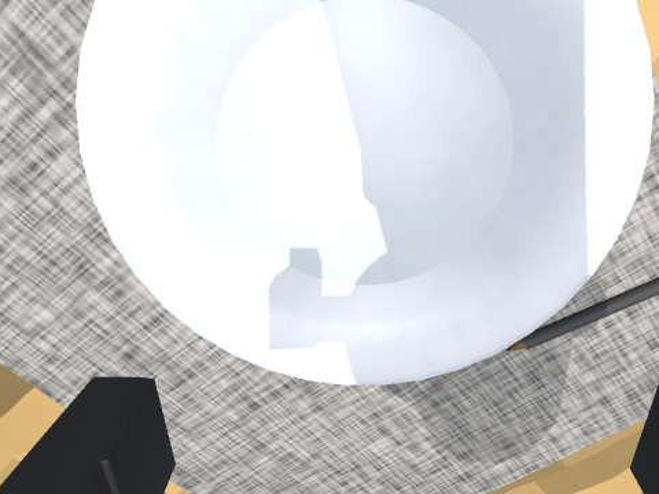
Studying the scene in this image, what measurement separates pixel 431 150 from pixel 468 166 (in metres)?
0.017

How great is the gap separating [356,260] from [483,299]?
6.0 cm

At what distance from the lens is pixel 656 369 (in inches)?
9.84

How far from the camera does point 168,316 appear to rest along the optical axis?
0.248 metres

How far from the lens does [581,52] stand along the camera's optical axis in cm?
16.9

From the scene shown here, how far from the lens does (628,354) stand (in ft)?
0.808

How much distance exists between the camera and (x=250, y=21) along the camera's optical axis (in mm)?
178

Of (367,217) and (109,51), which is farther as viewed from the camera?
(367,217)

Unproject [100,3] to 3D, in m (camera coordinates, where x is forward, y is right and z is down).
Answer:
(0.165, -0.073, -0.078)

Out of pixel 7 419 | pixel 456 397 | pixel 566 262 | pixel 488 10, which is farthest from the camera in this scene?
pixel 7 419

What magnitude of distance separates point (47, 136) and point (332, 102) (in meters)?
0.117

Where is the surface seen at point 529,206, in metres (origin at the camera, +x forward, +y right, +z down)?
(0.203, 0.083, -0.017)

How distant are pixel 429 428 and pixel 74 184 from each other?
0.706 feet

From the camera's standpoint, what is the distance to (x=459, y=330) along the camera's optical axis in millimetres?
225

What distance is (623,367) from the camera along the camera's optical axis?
0.821 ft

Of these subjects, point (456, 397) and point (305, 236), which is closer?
point (305, 236)

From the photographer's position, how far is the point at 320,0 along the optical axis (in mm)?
176

